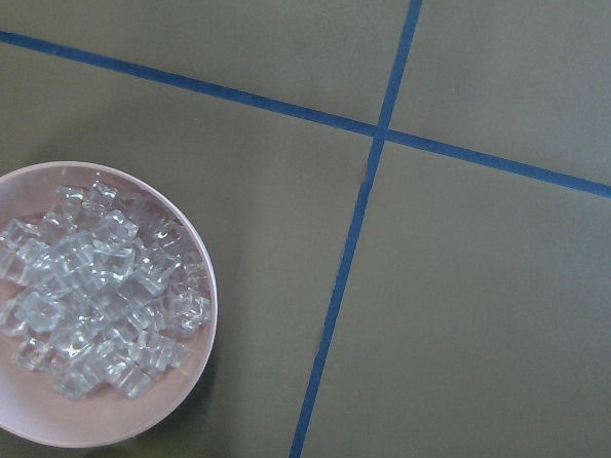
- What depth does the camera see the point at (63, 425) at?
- 358 millimeters.
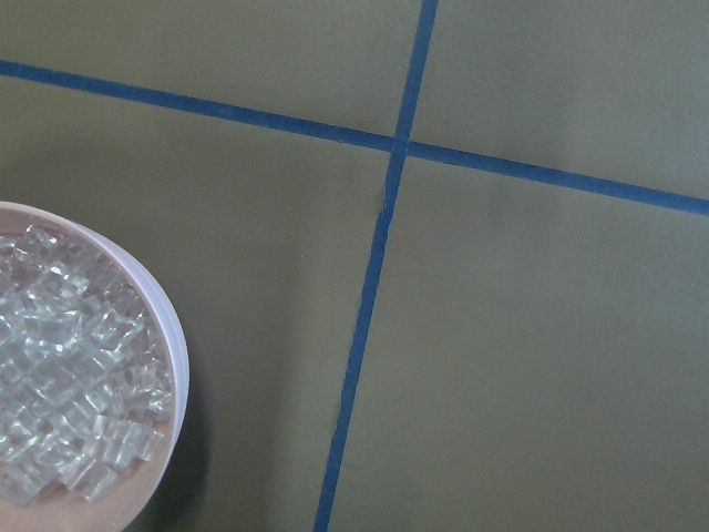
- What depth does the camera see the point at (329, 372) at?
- 360 millimeters.
